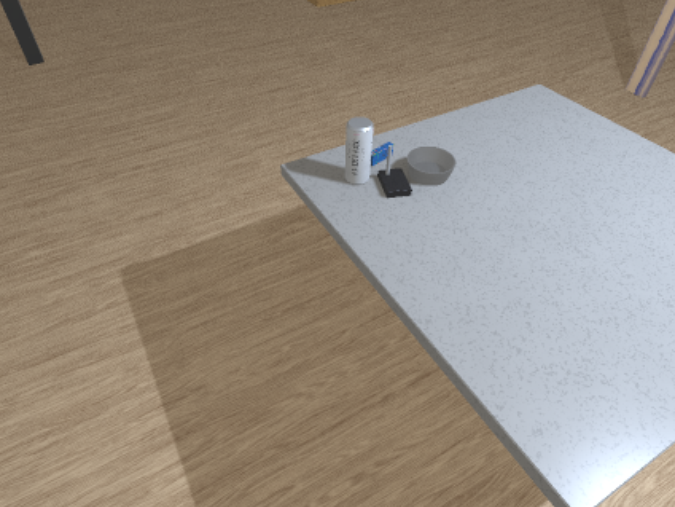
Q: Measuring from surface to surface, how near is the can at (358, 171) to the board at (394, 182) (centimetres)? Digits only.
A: 2
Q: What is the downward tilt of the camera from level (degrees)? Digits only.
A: 46
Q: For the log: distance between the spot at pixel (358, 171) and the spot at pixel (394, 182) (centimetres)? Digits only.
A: 8
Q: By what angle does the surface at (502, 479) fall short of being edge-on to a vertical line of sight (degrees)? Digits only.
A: 90
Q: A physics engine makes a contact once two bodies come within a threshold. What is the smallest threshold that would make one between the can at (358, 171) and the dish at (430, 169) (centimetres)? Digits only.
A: 8
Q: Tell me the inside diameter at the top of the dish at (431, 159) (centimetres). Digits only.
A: 10
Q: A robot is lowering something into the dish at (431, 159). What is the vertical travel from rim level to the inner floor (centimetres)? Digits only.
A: 3
